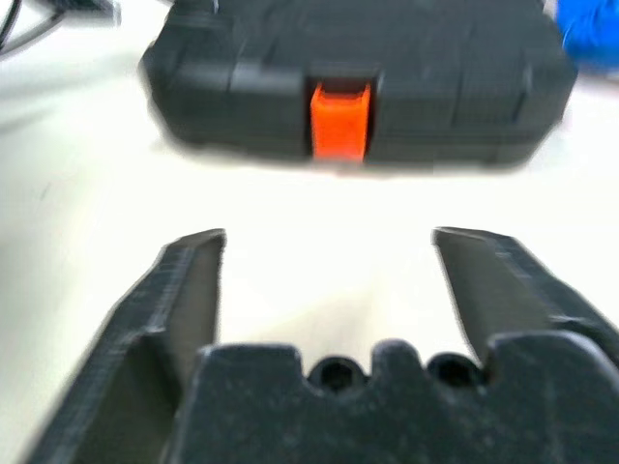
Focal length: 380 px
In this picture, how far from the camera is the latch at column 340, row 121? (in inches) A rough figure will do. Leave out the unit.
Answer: 7
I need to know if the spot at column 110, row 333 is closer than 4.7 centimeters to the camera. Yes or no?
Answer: No
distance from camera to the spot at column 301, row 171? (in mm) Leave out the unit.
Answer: 223
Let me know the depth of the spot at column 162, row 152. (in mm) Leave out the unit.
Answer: 240
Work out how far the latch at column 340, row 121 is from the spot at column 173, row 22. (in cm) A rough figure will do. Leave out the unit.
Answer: 12
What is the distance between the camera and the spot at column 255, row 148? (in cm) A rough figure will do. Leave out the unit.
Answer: 22
